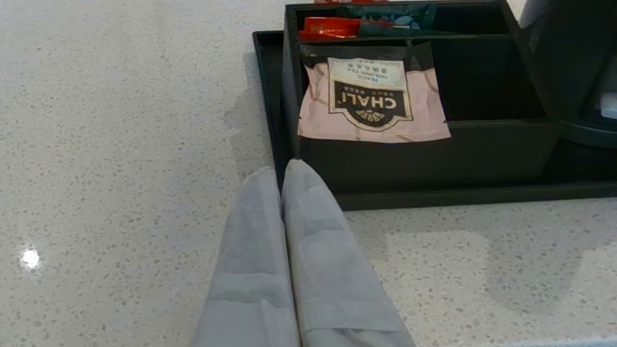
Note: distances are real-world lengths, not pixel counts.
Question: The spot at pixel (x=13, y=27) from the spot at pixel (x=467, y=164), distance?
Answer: approx. 46.6 centimetres

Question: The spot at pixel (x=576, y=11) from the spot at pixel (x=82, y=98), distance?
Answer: approx. 37.5 centimetres

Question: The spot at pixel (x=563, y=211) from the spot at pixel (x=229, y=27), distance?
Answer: approx. 35.3 centimetres

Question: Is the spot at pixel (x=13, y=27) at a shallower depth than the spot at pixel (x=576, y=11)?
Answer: no

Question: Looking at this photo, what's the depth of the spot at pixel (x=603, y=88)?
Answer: approx. 41.5 centimetres

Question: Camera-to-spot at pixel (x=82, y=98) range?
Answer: approx. 45.9 centimetres

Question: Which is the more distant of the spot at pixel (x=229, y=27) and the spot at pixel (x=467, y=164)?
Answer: the spot at pixel (x=229, y=27)

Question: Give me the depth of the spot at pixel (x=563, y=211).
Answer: approx. 39.7 centimetres

